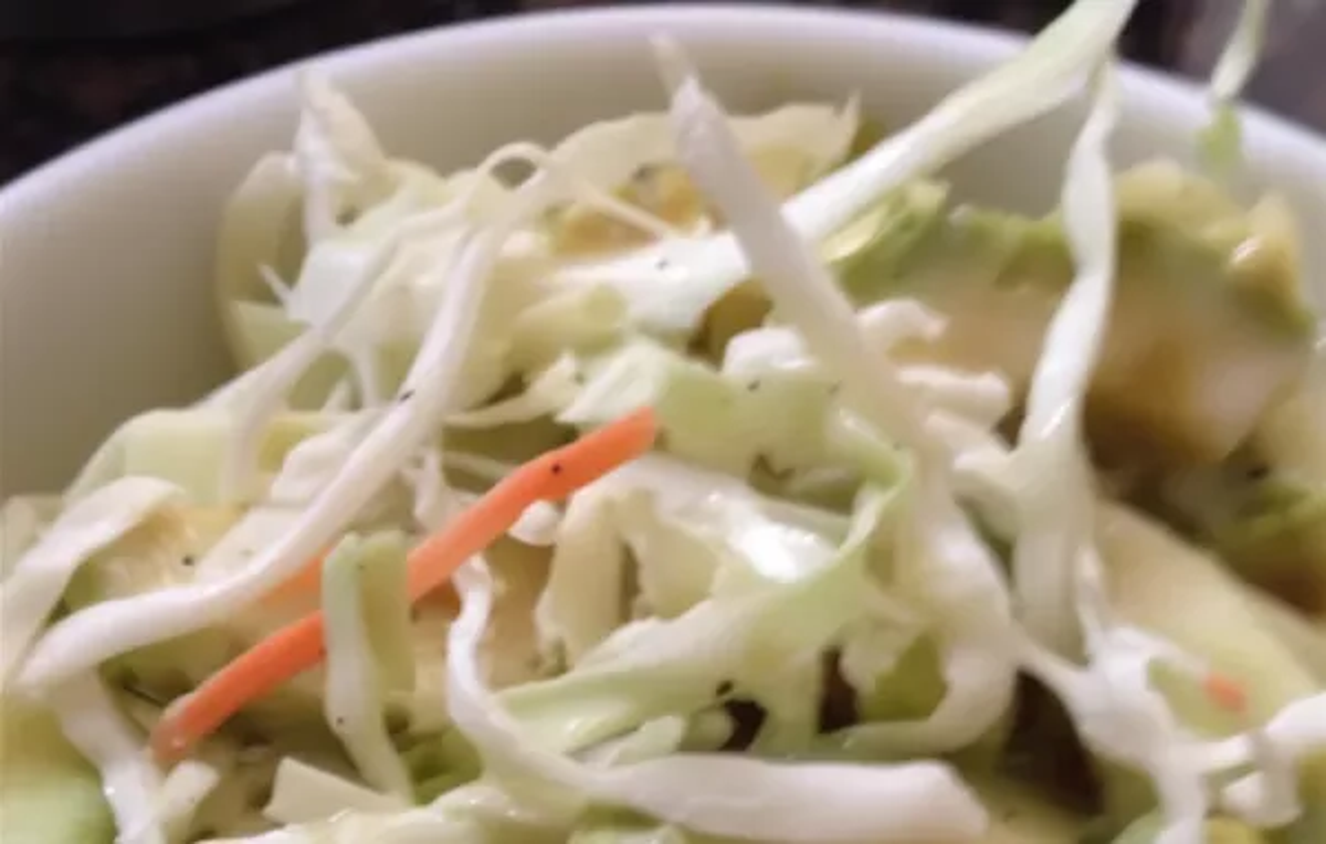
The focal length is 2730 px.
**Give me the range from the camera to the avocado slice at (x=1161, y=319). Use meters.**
Approx. 0.250 m.

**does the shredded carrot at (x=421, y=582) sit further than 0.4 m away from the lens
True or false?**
False.

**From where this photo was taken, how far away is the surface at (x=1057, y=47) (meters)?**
Approx. 0.257 m.

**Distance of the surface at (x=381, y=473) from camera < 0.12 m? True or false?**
False.

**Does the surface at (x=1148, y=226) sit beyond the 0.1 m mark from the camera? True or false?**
True.

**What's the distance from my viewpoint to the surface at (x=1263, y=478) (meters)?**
Approx. 0.253 m.

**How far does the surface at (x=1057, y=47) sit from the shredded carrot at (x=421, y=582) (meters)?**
Approx. 0.079 m.

